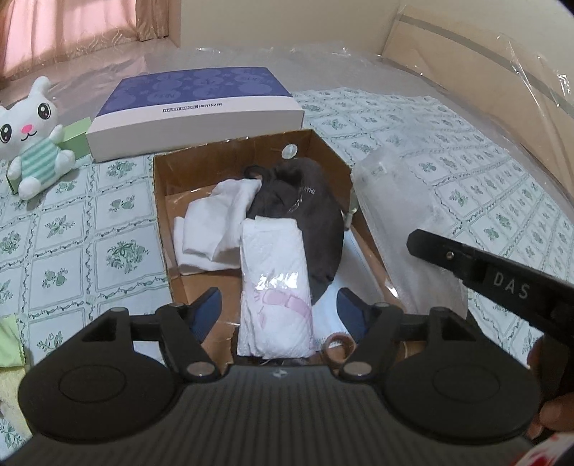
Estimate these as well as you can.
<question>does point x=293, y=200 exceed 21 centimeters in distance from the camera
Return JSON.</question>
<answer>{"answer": true}</answer>
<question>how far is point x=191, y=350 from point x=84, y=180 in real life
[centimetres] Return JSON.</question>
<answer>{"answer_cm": 39.6}</answer>
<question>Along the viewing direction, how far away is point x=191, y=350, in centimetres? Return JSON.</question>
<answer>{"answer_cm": 6.8}</answer>
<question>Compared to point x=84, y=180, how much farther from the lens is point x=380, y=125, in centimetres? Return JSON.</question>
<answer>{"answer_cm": 19.2}</answer>
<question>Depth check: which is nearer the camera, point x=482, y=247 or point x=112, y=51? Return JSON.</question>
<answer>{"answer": "point x=482, y=247"}</answer>
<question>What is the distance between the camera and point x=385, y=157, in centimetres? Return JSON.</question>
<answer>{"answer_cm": 17.9}</answer>
